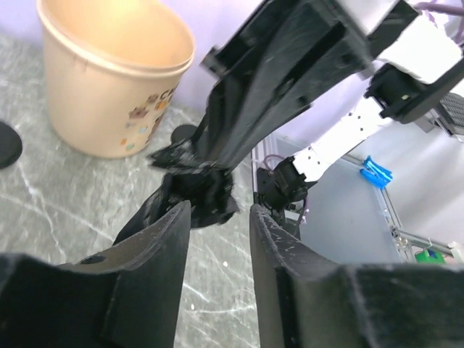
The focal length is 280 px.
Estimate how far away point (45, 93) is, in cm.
59.2
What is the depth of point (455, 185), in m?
1.313
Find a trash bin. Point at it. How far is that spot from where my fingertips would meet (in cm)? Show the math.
Where the fingertips would meet: at (219, 209), depth ≈ 14.9 cm
Trash bin: at (106, 75), depth ≈ 39.7 cm
Forward = object depth - fingertip depth = 39.7 - 14.9 = 24.8 cm
Right of the fingertips ≈ -16.9 cm
Down from the fingertips ≈ -15.9 cm
Distance = √(forward² + right² + down²) = √(24.8² + (-16.9)² + (-15.9)²) = 34.0 cm
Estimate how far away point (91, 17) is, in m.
0.514
